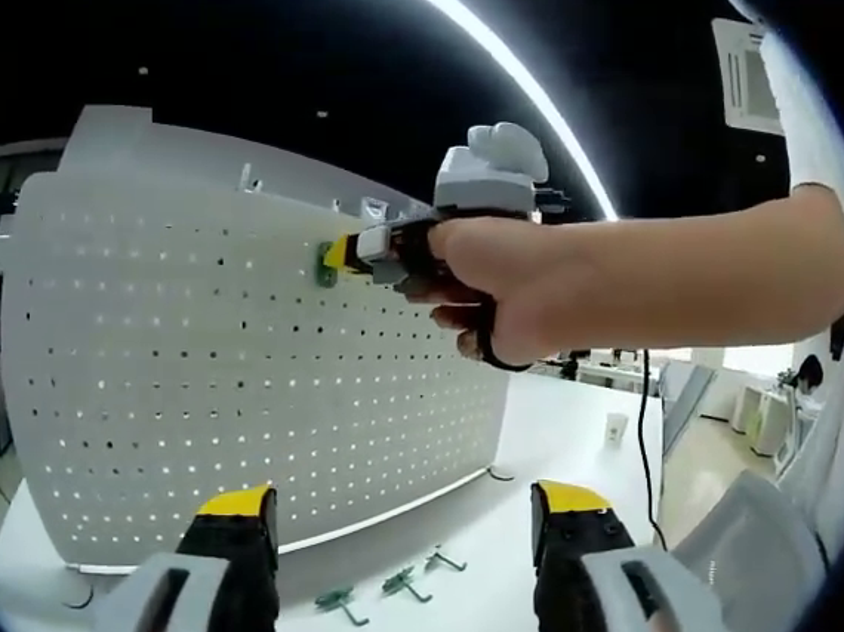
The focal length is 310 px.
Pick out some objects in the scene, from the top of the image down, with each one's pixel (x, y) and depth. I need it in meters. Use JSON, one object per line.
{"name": "green pegboard hook", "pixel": [326, 277], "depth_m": 0.290}
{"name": "green pegboard hook", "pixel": [400, 580], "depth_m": 0.263}
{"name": "green pegboard hook", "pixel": [339, 598], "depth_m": 0.226}

